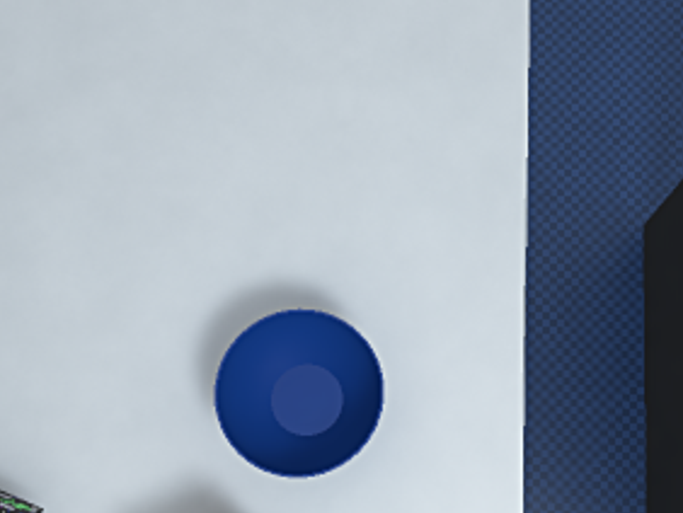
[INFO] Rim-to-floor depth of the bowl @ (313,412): 5.7 centimeters
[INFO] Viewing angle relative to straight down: 16°
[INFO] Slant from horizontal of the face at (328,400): 1°
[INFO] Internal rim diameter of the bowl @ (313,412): 13.6 centimeters
